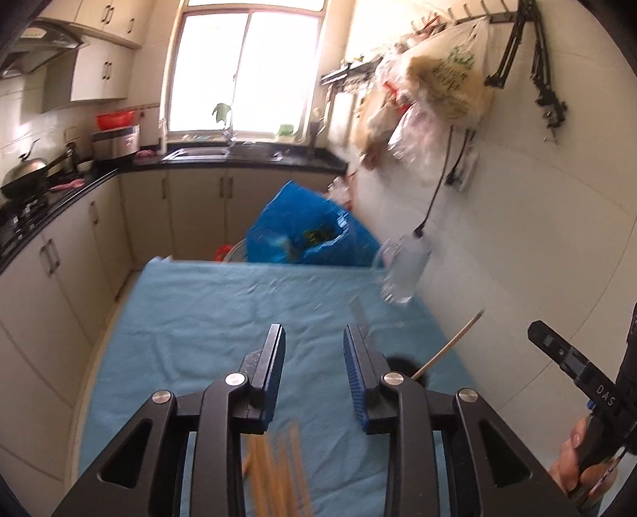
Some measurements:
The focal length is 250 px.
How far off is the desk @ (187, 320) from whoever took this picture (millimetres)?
That's 419 mm.
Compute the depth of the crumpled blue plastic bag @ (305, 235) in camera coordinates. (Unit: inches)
The depth is 35.9 in.
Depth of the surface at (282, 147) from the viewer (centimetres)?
I'd estimate 176.9 cm.
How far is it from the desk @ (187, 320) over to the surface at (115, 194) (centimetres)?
roughly 129.9 cm
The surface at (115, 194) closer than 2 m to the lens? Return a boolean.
true
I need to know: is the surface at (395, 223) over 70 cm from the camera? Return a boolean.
true
